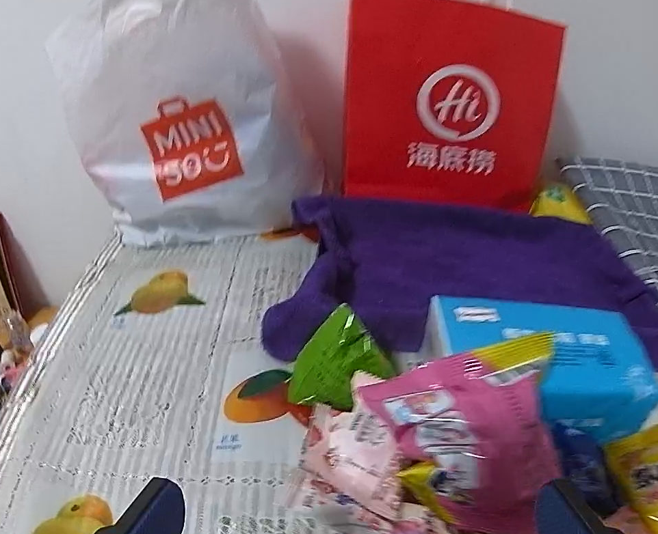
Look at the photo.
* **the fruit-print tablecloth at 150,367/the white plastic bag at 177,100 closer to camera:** The fruit-print tablecloth
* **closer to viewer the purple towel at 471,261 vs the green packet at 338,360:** The green packet
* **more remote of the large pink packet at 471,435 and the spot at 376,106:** The spot at 376,106
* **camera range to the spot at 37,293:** 0.644 metres
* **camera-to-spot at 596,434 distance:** 0.219 metres
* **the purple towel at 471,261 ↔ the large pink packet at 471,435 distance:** 0.285 metres
